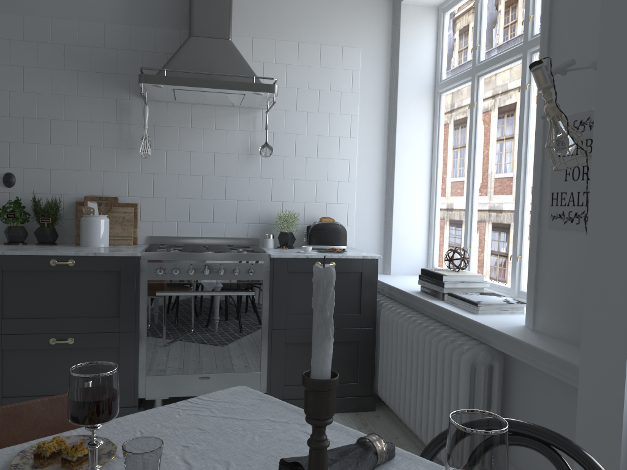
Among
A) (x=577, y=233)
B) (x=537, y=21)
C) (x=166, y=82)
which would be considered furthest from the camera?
(x=166, y=82)

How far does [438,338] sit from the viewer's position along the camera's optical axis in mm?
2776

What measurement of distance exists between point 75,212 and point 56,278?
2.33ft

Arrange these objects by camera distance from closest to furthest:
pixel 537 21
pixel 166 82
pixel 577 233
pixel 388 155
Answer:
pixel 577 233
pixel 537 21
pixel 166 82
pixel 388 155

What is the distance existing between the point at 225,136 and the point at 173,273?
1.15 metres

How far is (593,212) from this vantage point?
1.66 meters

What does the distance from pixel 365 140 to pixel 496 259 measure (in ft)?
4.55

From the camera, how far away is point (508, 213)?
3.20m

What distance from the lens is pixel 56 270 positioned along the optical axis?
10.3 ft

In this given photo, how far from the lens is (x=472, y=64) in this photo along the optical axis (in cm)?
358

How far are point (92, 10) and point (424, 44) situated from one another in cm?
236

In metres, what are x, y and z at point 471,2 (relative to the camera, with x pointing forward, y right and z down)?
(3.68, 1.07, -1.58)

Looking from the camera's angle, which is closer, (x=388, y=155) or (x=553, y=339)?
(x=553, y=339)

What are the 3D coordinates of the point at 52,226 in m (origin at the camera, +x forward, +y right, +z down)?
(3.56, -1.71, -0.06)

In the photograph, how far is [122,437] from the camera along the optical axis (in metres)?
1.15

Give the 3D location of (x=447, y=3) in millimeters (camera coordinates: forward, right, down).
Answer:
(3948, 977, -1685)

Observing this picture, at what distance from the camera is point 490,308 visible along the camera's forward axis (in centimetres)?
268

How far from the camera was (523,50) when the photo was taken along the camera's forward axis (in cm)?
302

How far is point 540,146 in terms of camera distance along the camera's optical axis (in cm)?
233

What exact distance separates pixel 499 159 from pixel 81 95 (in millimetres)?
2766

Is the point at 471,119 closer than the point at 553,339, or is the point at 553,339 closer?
the point at 553,339

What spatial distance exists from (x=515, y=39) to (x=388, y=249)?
1.71 meters

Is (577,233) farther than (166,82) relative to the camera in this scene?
No
